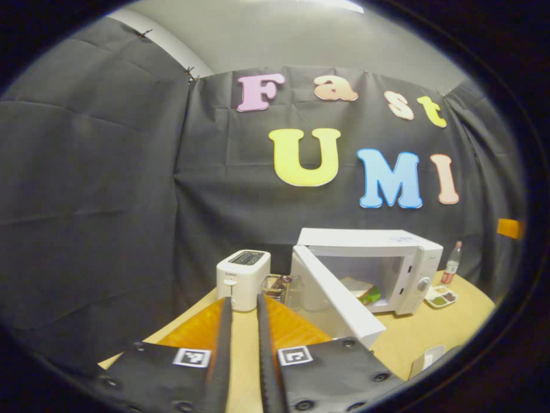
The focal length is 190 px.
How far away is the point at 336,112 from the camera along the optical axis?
2.943ft

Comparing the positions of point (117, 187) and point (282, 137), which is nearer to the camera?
point (117, 187)

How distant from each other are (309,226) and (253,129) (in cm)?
64.0

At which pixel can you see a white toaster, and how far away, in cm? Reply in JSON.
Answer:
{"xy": [243, 279], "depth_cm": 52.0}

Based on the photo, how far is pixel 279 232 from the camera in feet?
2.900

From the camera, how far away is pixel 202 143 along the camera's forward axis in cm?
93.4

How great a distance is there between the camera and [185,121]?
0.960m

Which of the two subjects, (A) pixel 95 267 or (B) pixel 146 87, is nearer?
(A) pixel 95 267

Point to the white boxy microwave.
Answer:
(395, 256)

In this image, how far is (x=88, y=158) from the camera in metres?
0.402

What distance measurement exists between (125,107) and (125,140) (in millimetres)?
195

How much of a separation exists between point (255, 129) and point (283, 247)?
70.5 cm

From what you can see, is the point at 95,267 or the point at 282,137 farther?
the point at 282,137

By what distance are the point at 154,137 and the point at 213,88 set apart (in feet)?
2.006

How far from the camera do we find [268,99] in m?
0.963

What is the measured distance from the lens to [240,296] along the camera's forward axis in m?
0.523

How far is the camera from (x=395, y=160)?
0.832m

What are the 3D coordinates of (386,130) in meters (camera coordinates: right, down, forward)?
(0.641, -0.469, 0.847)

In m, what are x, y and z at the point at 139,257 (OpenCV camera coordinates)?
(-0.567, 0.248, 0.627)
